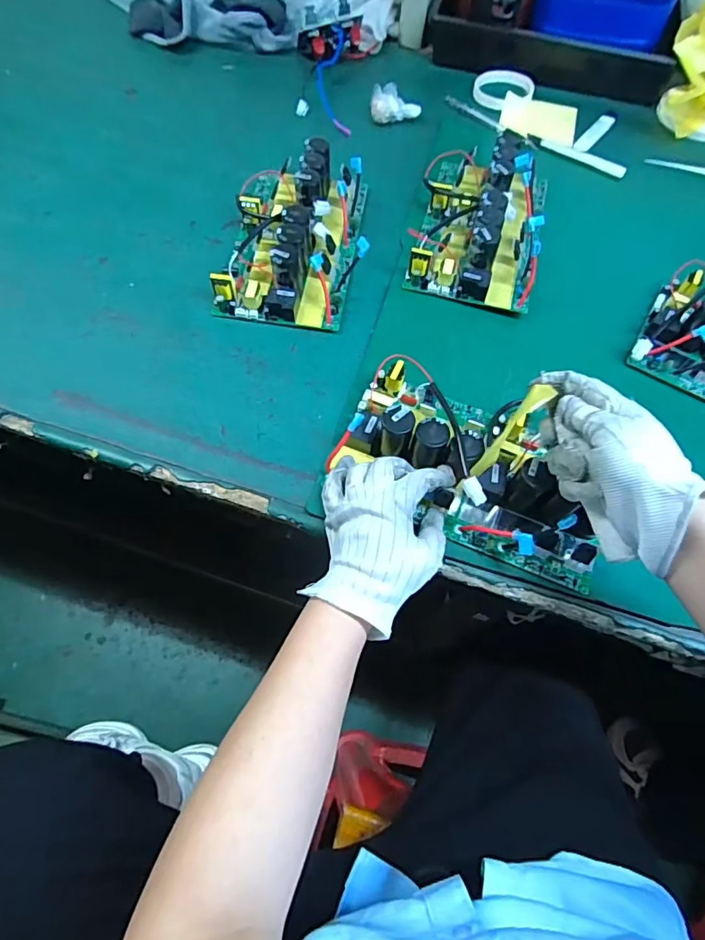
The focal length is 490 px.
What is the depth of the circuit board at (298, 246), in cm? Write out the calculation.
Endpoints: (309, 137), (309, 330)
Actual size ≈ 21.5 cm
Apparent size = 330 - 137 = 193 px
Distance from the camera = focal length * actual size / apparent size = 490 * 21.5 / 193 = 54.6 cm
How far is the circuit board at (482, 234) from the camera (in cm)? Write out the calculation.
Endpoints: (507, 130), (507, 314)
Actual size ≈ 21.3 cm
Apparent size = 314 - 130 = 184 px
Distance from the camera = focal length * actual size / apparent size = 490 * 21.3 / 184 = 56.7 cm
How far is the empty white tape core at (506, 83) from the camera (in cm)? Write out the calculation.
Endpoints: (472, 90), (534, 90)
Actual size ≈ 9.3 cm
Apparent size = 534 - 472 = 62 px
Distance from the camera = focal length * actual size / apparent size = 490 * 9.3 / 62 = 73.5 cm
